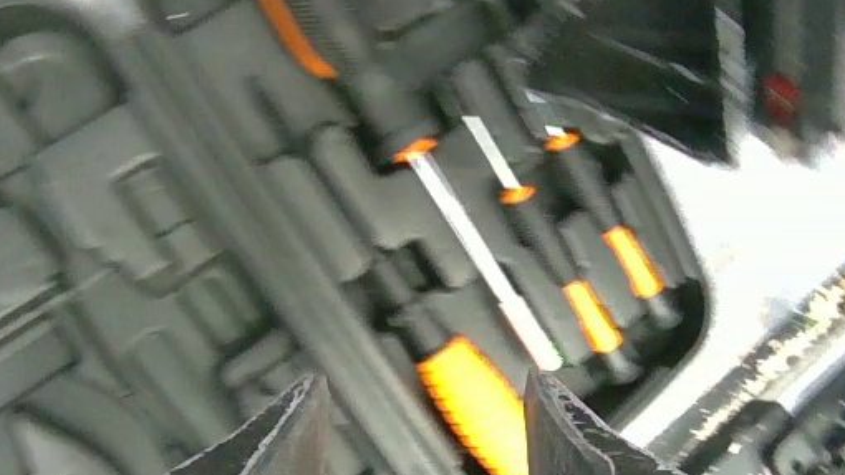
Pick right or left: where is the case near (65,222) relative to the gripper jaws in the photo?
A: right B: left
B: left
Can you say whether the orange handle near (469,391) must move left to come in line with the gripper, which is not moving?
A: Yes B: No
A: Yes
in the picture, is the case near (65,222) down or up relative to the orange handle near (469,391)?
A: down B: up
B: up
